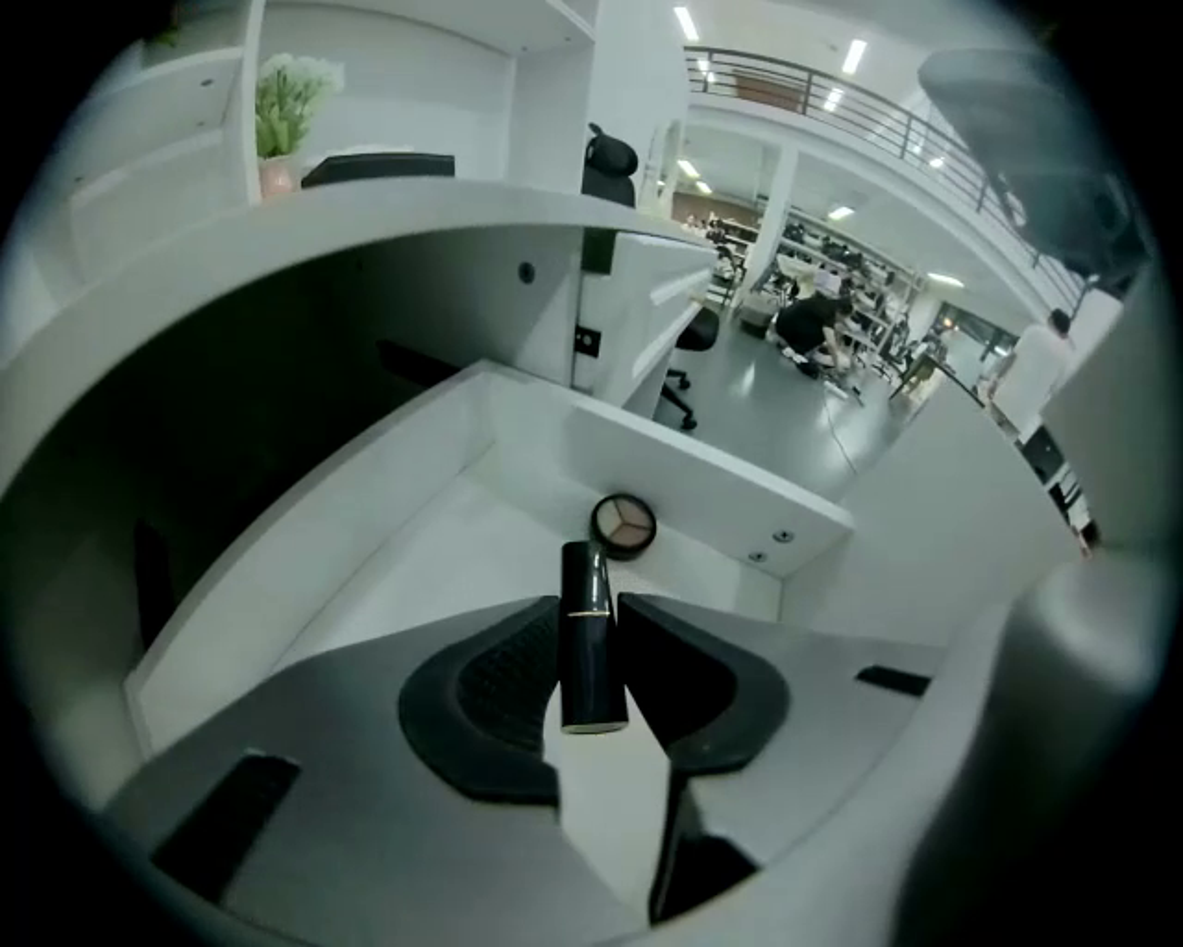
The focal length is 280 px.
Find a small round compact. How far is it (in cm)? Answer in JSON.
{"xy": [621, 520], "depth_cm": 20.0}
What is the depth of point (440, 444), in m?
0.198
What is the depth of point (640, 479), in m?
0.199
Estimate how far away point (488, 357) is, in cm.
23.1
